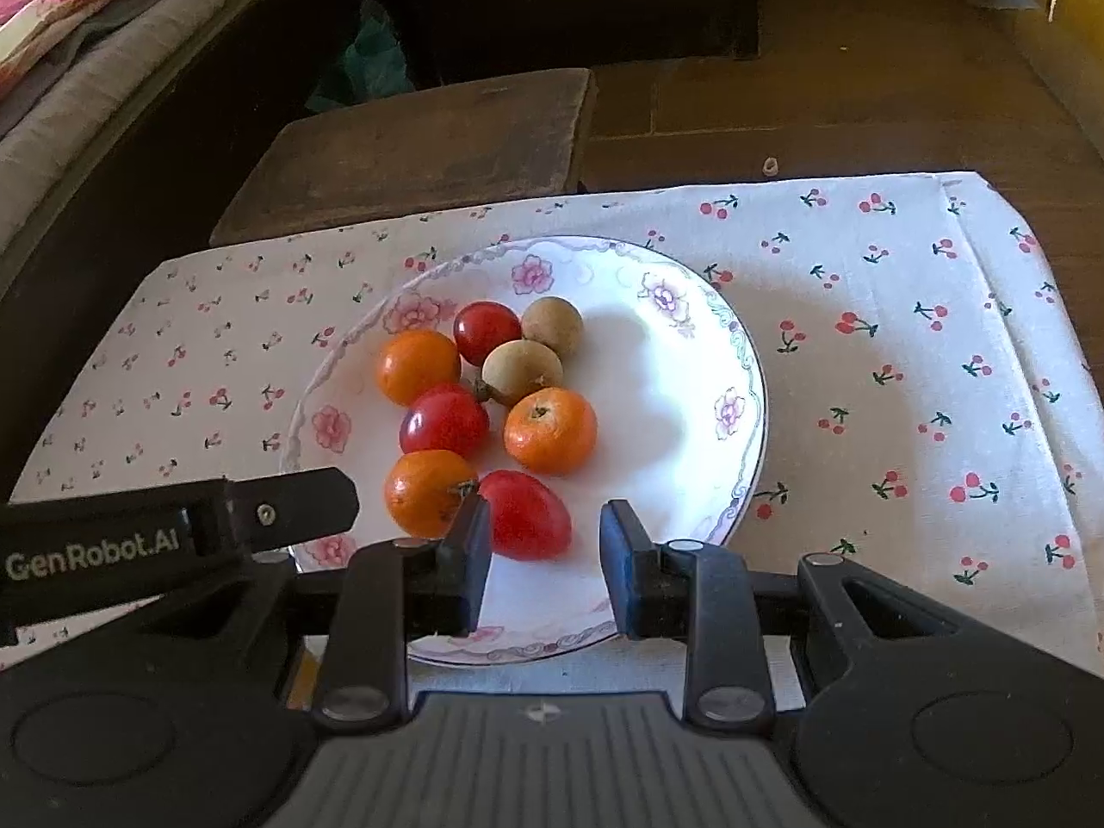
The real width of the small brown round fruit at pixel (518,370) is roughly 32 millimeters.
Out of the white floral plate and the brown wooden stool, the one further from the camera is the brown wooden stool.
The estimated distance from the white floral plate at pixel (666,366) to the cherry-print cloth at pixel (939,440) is 113 millimeters.
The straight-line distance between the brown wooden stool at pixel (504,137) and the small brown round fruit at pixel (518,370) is 223 millimeters.
